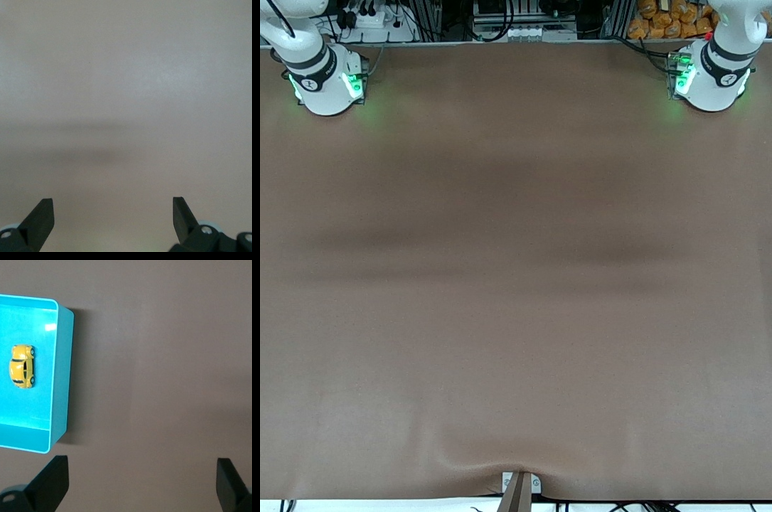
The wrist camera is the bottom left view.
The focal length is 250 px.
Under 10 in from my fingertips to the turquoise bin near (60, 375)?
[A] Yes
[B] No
[B]
